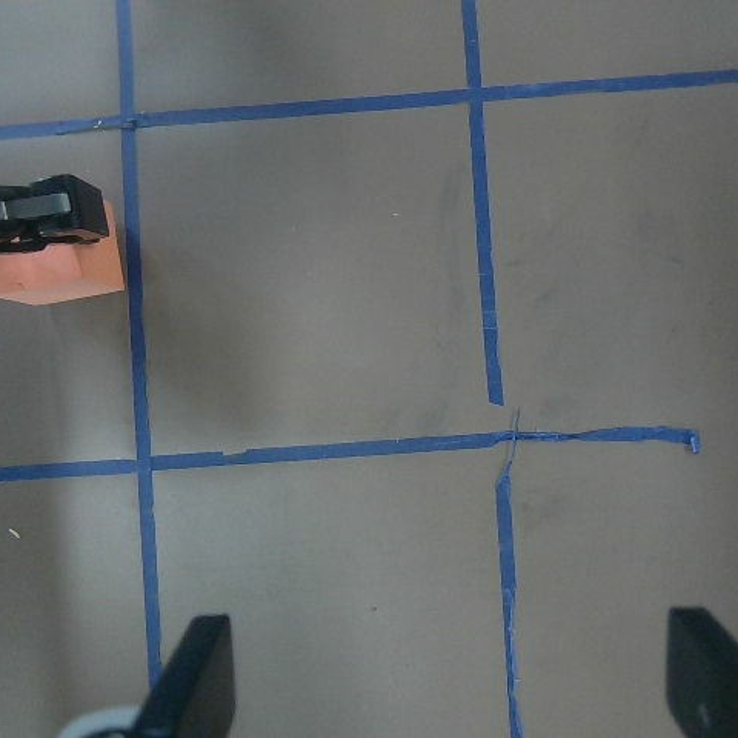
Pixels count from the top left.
end effector advance needed to reach the orange block (metres)	0.28
the orange block left or right of hand	left
the orange block vertical displacement from fingertip boresight, wrist camera (metres; positive means down)	-0.09
